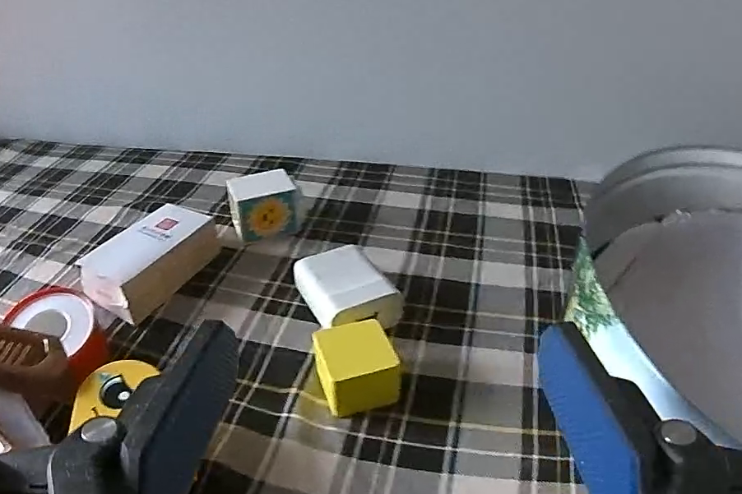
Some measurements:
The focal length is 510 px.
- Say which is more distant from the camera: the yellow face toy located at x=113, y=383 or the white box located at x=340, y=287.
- The white box
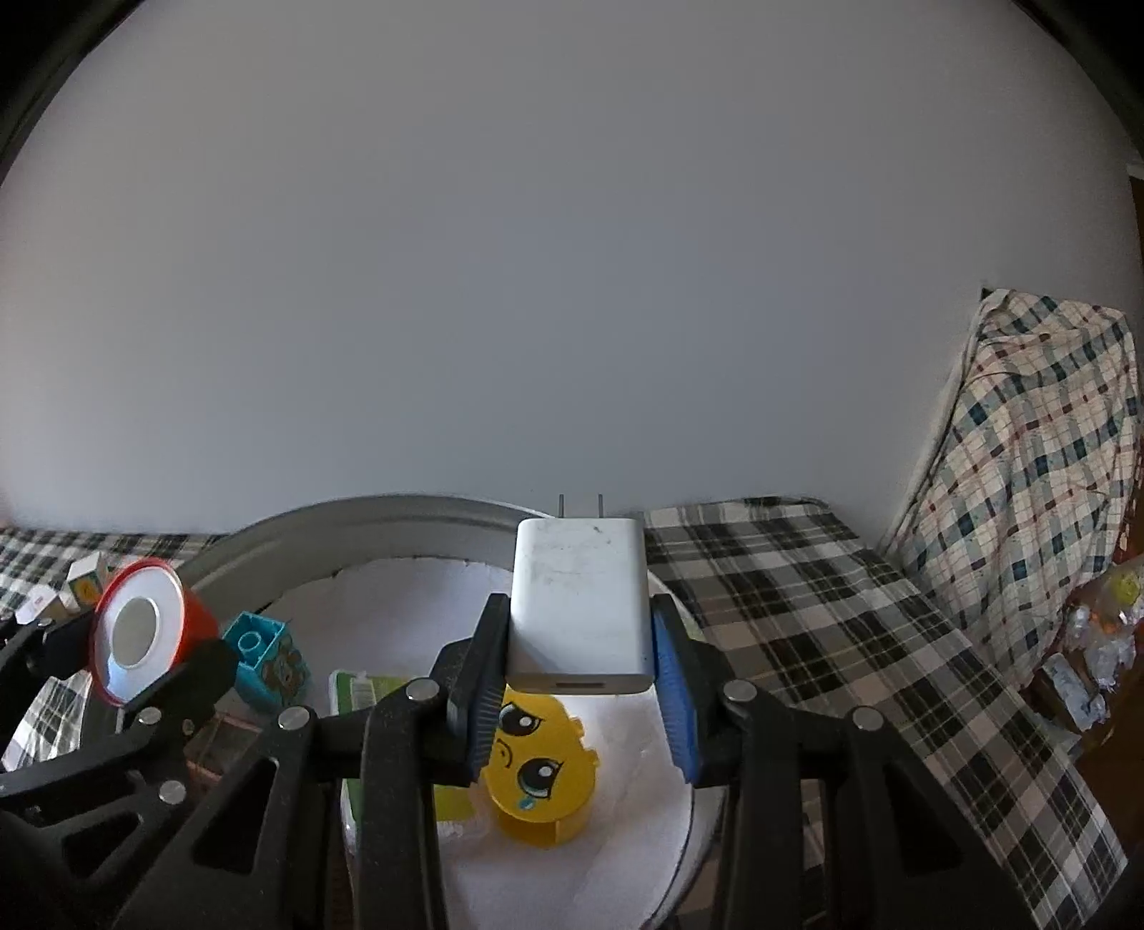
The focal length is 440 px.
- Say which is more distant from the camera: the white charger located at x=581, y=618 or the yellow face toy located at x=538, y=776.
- The yellow face toy
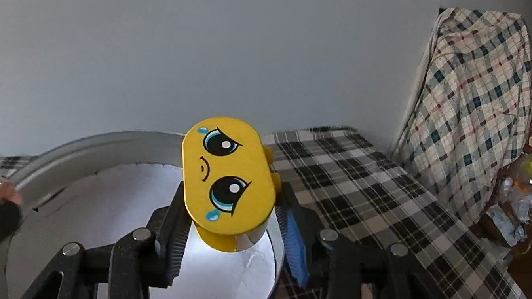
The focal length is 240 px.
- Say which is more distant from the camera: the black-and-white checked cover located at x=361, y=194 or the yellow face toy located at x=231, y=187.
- The black-and-white checked cover
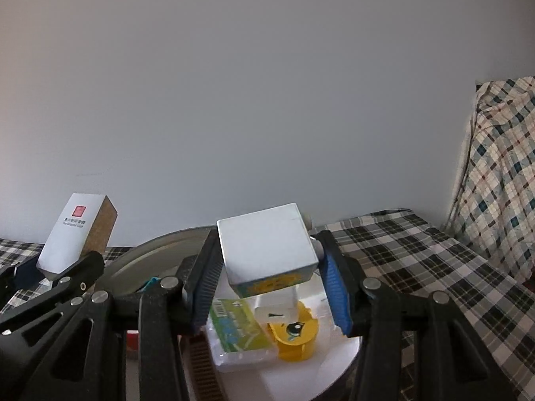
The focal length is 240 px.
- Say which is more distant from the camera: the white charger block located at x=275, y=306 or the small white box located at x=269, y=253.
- The white charger block
